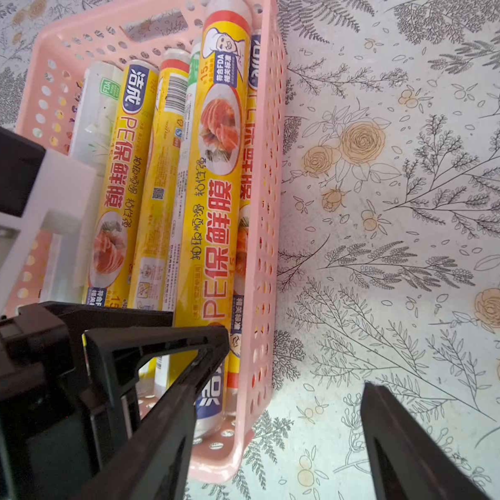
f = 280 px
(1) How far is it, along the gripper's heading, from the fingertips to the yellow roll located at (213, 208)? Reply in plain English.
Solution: About 13.2 cm, forward only.
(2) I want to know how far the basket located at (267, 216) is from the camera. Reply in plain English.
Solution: 21.3 cm from the camera.
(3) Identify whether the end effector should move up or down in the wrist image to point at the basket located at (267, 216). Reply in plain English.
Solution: Up, in the camera frame.
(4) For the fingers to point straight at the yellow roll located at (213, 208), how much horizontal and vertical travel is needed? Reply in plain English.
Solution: You'd go 4.7 cm left and 2.0 cm up.
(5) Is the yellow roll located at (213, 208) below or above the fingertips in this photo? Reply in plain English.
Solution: In the photo, the yellow roll located at (213, 208) is above the fingertips.
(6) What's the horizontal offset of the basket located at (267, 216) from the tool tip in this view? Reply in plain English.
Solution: My estimate is 0.9 cm left.
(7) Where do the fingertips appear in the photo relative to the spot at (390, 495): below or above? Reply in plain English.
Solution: In the photo, the fingertips are above the spot at (390, 495).
